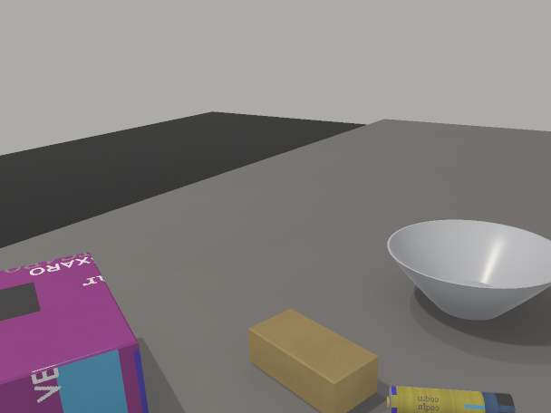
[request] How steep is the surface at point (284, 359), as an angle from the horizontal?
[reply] 90 degrees
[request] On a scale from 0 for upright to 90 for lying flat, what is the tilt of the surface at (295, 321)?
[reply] 90 degrees
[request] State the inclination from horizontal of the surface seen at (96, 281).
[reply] 1 degree
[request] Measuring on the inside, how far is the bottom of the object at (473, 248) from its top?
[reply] 0.032m
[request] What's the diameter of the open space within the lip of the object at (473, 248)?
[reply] 0.097m
